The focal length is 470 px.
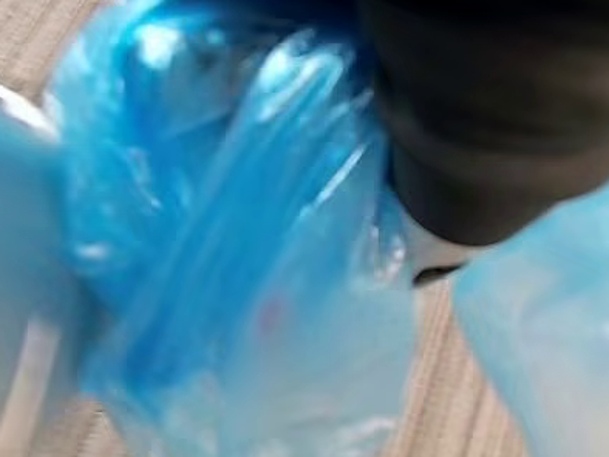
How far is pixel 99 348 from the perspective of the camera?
0.106 meters

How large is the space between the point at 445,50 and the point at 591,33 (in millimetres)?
14

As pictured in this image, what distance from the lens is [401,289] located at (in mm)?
96

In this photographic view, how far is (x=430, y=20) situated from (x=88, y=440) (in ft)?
1.977

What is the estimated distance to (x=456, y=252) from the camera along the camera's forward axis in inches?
3.05

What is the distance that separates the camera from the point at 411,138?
0.204ft

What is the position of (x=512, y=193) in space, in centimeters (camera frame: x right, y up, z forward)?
(2.8, 0.5, 6.0)

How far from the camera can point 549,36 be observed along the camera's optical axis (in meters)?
0.043

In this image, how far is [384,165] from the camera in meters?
0.073

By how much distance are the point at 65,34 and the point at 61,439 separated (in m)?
0.453

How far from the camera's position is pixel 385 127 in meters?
0.067

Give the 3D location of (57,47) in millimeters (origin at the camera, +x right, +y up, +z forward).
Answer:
(-280, 208, 560)

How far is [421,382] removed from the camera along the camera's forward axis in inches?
29.59

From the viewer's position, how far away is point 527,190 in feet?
0.194

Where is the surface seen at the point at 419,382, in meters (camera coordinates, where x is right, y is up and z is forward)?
(0.189, -0.251, 0.750)
